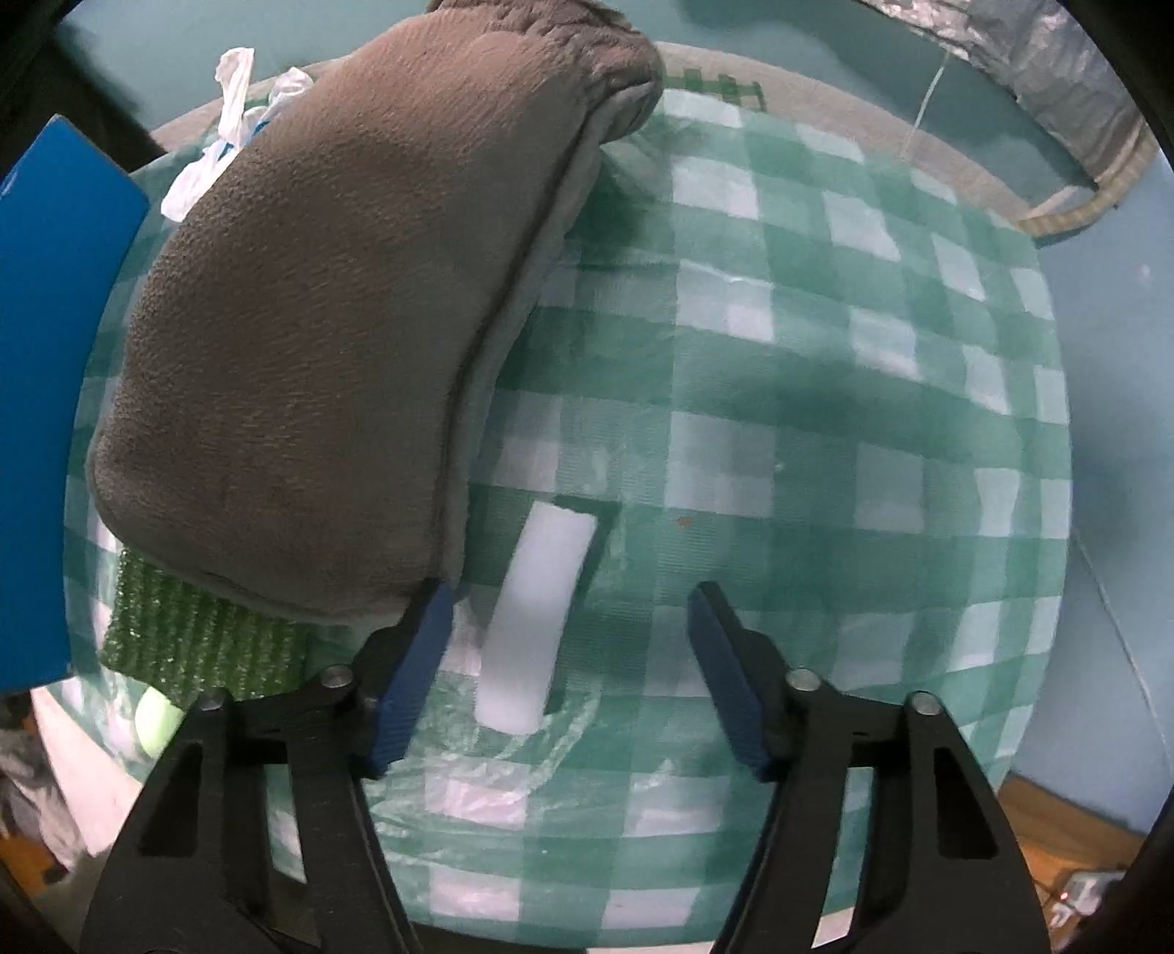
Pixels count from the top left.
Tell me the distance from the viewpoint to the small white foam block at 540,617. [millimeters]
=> Seen from the camera, the small white foam block at 540,617 lies at a depth of 126 mm.
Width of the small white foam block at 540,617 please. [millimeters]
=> From the image, the width of the small white foam block at 540,617 is estimated at 21 mm.
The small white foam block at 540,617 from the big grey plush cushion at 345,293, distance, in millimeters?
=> As the crow flies, the small white foam block at 540,617 to the big grey plush cushion at 345,293 is 99 mm.
